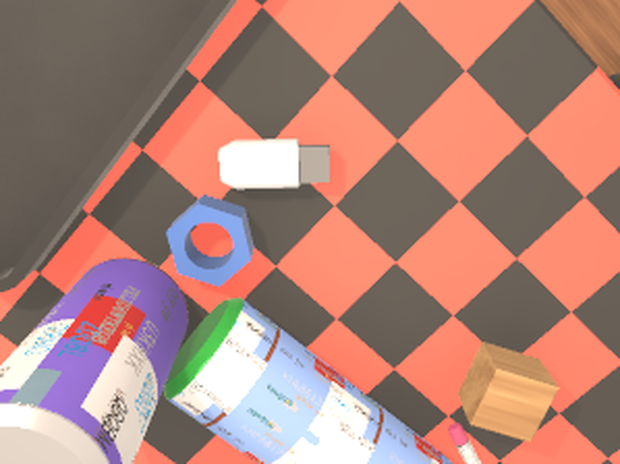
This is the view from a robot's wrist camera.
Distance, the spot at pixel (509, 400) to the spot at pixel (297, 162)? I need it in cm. About 14 cm.
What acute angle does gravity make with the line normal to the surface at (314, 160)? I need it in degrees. About 0°.
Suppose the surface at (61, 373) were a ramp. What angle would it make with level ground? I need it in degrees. About 90°.
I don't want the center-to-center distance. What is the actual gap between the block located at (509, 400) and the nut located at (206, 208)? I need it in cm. About 11 cm.
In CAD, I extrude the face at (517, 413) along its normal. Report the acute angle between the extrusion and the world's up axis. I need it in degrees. About 0°.
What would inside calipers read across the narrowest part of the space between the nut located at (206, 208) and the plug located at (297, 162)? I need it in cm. About 1 cm.
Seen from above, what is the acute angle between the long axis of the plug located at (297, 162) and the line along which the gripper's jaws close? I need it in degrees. About 2°.
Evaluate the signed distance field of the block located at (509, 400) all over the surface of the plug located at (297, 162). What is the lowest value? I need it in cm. About 11 cm.
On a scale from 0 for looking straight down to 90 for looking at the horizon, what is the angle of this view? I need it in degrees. About 16°.
